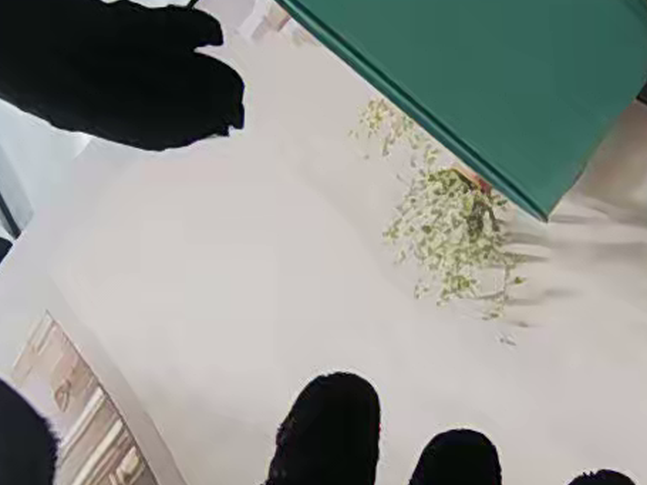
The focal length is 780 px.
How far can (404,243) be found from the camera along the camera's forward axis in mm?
828

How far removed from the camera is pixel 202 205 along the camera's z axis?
106.1 centimetres

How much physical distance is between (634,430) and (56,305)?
87.9 centimetres

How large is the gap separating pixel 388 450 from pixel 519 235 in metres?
0.24

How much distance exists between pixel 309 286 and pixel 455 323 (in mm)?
202

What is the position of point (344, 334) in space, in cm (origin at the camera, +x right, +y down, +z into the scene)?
(2.5, 10.1, 83.4)

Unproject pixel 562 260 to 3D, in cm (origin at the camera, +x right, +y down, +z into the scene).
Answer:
(22.2, 1.8, 70.7)

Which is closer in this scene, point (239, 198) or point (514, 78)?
point (514, 78)

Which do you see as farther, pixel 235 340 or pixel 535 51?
pixel 235 340

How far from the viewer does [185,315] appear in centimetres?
100.2

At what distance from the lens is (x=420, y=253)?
31.98 inches

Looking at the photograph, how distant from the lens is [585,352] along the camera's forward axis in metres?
0.66

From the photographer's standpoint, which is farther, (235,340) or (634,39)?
(235,340)

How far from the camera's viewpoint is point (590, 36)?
0.49 meters

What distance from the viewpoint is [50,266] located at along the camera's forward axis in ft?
4.08

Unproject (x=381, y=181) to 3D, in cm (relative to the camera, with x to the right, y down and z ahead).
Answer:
(6.8, -6.5, 88.2)

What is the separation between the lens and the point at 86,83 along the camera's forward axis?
315 millimetres

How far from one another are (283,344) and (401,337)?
159mm

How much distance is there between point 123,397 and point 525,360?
1.844ft

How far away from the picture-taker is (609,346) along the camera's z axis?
65.2 cm

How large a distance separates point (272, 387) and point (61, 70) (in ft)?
1.98
